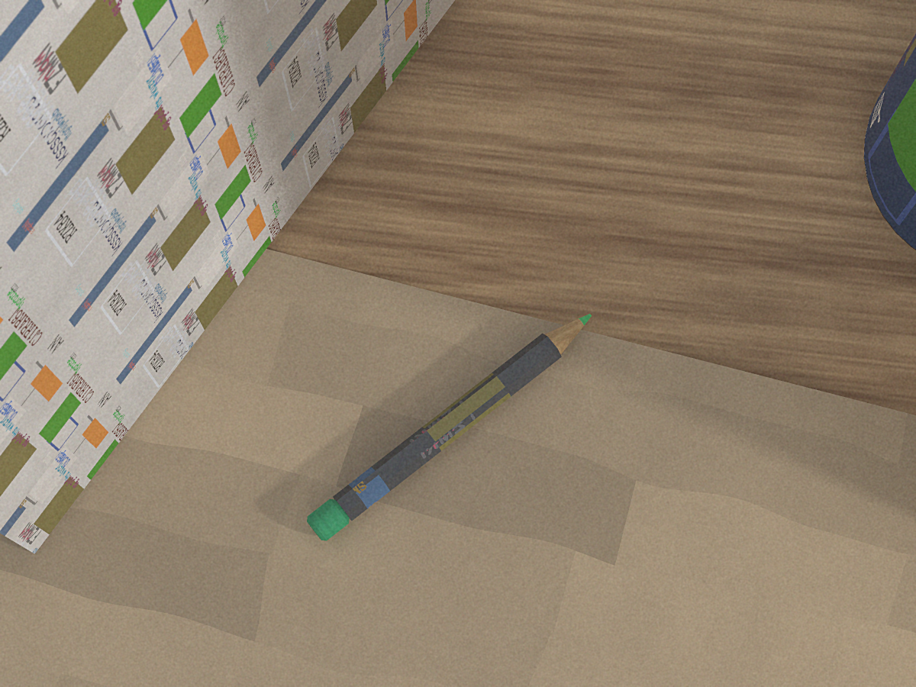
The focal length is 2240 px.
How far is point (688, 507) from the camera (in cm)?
59.6
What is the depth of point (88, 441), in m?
0.569
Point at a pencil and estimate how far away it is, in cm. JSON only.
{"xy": [442, 430], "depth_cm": 59.3}
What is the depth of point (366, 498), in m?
0.589
